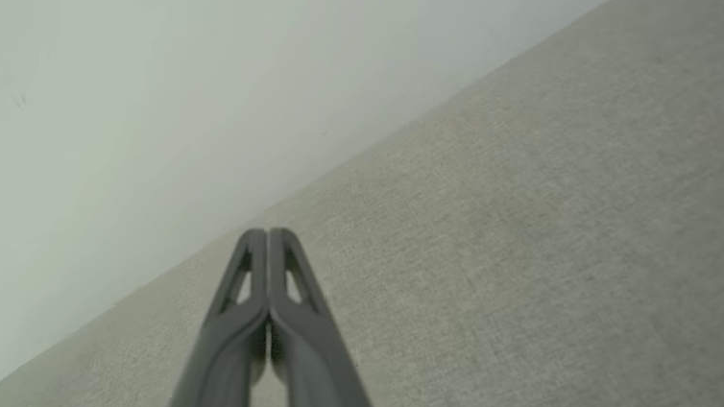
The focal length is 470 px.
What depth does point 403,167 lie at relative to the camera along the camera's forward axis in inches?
15.32

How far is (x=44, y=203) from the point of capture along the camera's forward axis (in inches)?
25.17

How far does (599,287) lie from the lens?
0.733ft

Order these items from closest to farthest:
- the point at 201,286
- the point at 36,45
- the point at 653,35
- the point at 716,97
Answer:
the point at 716,97
the point at 653,35
the point at 201,286
the point at 36,45

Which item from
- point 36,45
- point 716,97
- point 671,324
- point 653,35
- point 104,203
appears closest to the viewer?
point 671,324

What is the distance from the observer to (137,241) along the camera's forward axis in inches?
27.36

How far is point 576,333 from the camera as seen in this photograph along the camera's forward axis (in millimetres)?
212

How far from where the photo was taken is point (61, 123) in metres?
0.586

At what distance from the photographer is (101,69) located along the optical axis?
0.561 m

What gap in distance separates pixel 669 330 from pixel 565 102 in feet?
0.612

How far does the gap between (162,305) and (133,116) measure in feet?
0.973

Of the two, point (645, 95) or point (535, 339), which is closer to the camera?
point (535, 339)

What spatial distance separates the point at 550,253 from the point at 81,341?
48.5 cm

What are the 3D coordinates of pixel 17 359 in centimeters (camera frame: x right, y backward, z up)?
(-66.6, -79.6, -30.7)

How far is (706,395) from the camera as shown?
177mm

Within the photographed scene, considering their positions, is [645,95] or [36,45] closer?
[645,95]

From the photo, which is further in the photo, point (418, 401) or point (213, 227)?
point (213, 227)

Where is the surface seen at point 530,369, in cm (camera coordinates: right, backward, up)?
(6.8, -20.9, -6.8)

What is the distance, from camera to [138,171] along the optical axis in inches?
25.10

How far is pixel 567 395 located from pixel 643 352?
0.032m

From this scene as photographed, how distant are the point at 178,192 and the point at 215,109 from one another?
0.142 m

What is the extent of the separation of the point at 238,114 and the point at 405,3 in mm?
247

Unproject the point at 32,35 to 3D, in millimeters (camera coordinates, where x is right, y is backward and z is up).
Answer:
(-410, -526, 214)
